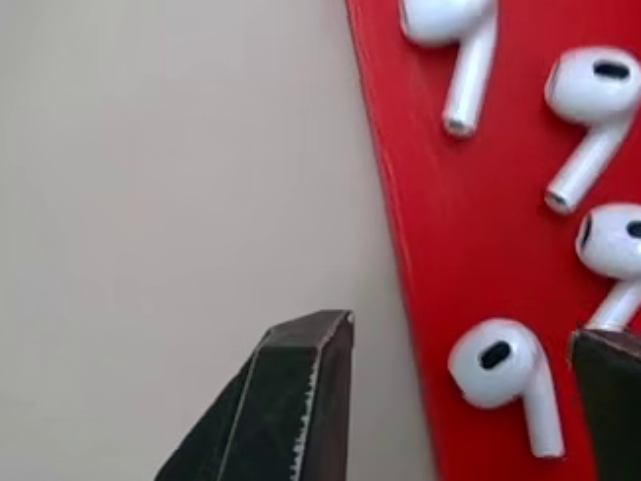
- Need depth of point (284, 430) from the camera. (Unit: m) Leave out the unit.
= 0.070
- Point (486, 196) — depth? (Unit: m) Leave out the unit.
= 0.146
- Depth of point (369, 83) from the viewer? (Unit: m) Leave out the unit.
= 0.145
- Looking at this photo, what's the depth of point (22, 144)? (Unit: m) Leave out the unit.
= 0.142
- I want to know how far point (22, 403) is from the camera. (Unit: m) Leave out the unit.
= 0.140
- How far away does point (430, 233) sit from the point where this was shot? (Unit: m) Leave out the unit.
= 0.146
